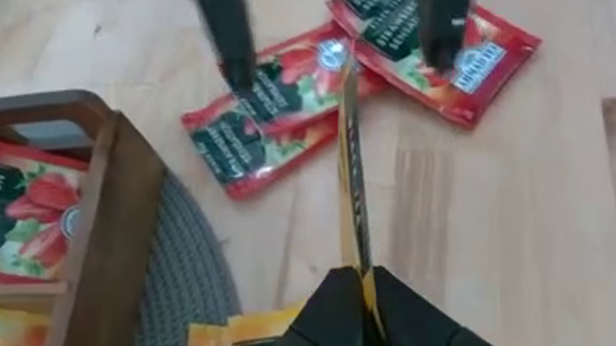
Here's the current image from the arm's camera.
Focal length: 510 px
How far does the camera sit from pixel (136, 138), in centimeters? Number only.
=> 24.0
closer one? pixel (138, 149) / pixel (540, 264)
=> pixel (540, 264)
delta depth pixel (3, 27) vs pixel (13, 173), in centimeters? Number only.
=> 13.4
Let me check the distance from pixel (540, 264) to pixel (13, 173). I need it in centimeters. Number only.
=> 23.1
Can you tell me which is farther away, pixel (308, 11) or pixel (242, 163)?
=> pixel (308, 11)
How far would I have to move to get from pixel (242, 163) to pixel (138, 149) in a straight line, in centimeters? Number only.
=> 5.0
